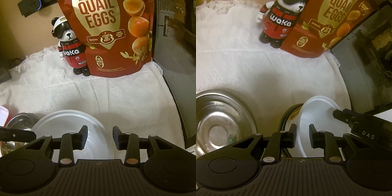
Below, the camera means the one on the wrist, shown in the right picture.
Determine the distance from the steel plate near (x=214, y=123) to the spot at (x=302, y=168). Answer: about 0.236 m
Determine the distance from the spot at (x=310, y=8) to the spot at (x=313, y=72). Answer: about 0.240 m
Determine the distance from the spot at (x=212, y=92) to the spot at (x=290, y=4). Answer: about 0.269 m
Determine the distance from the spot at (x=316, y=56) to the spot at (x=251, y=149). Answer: about 0.452 m
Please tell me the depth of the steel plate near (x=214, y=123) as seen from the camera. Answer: about 0.201 m
